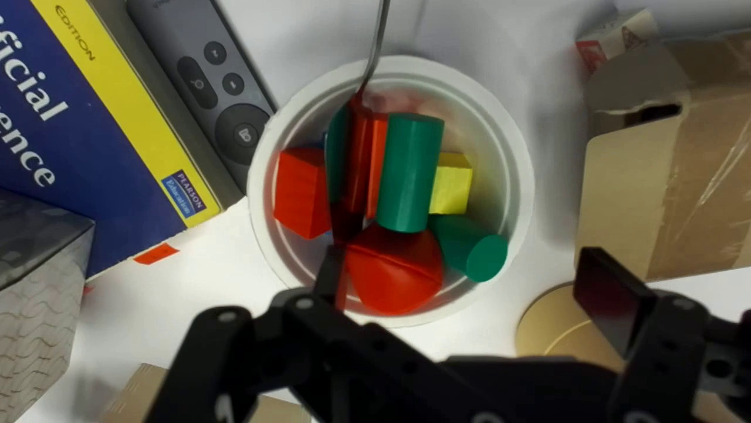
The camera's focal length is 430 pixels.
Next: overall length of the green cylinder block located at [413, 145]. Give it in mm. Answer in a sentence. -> I'd say 63 millimeters.
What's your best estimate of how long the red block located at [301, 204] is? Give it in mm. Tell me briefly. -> 48 millimeters.
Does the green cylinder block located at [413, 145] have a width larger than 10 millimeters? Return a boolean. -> True
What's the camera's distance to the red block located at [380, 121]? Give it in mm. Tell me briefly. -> Depth: 239 millimeters.
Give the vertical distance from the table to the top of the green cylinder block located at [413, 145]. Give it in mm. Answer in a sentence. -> Its top is 65 millimeters up.
